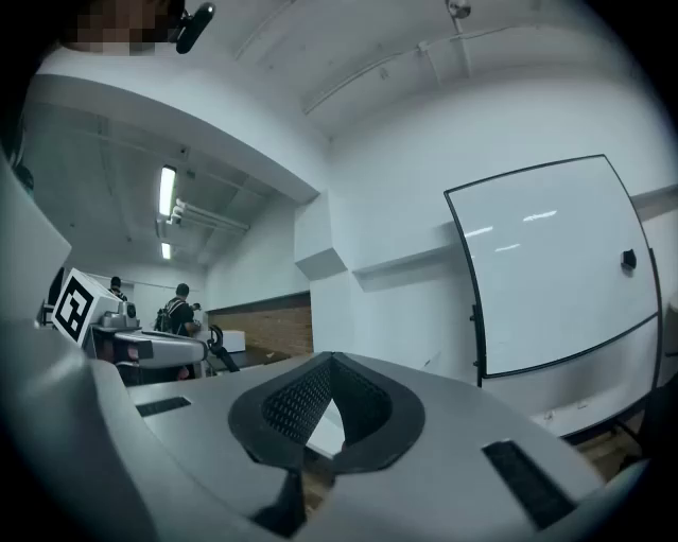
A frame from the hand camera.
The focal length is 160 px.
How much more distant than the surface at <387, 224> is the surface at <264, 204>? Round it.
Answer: Roughly 136 centimeters farther from the camera.
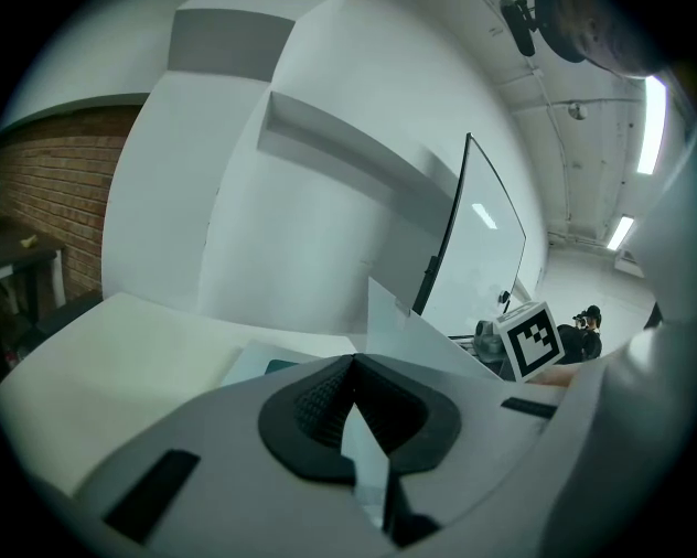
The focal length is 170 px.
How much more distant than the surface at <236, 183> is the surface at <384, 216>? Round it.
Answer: Roughly 31 centimeters farther from the camera.
